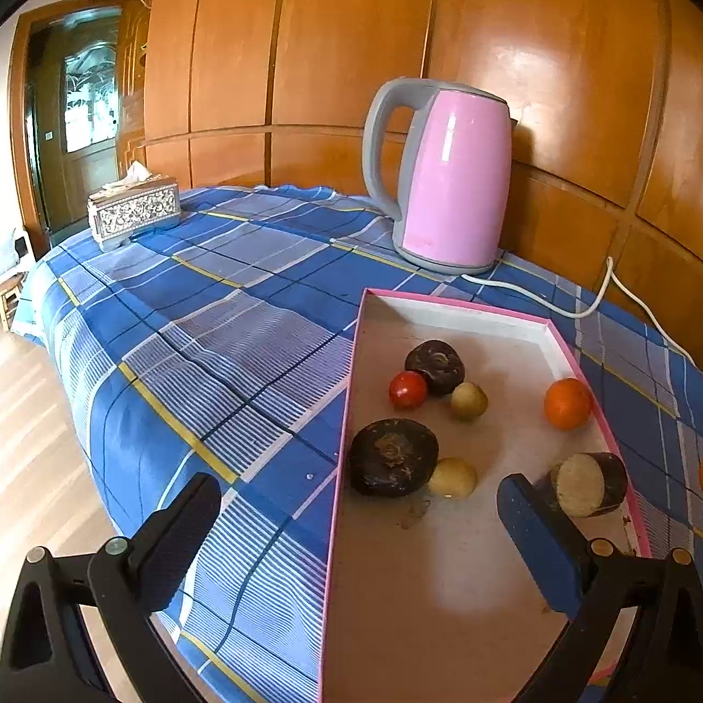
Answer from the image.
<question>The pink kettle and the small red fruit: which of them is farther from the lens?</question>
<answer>the pink kettle</answer>
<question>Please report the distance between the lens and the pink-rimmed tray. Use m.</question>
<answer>approx. 0.145 meters</answer>
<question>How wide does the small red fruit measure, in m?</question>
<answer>approx. 0.026 meters</answer>
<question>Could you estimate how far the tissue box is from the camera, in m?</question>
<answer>approx. 0.422 meters</answer>
